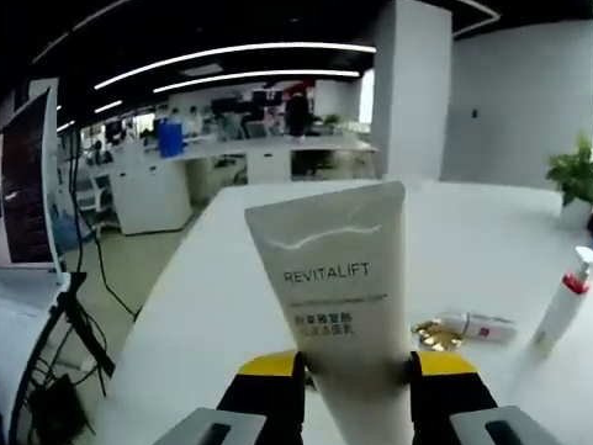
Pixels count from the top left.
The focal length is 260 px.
Along the camera's viewing axis, the spot at 379,213 is 3.2 inches out.
In this photo, of the spot at 323,391 and the spot at 467,196, the one closer to the camera is the spot at 323,391.
The camera is separated from the spot at 210,356 by 11.9 inches.
From the viewpoint of this photo, the spot at 455,365 is 2.9 inches away.
